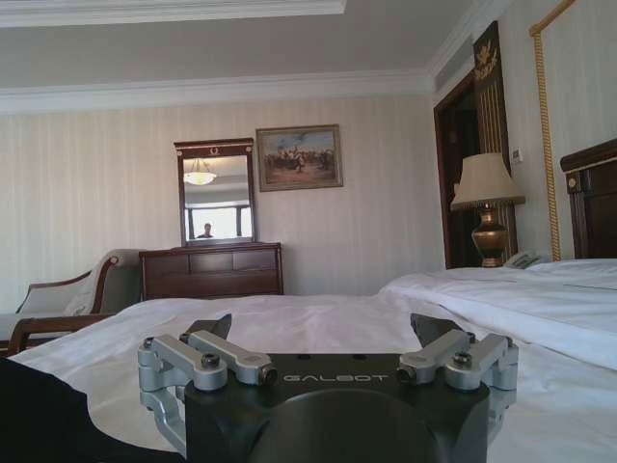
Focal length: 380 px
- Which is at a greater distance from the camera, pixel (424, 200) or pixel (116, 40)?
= pixel (424, 200)
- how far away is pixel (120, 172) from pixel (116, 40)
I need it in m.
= 1.18
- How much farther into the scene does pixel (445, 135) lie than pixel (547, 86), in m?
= 1.46
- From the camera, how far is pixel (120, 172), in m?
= 3.56
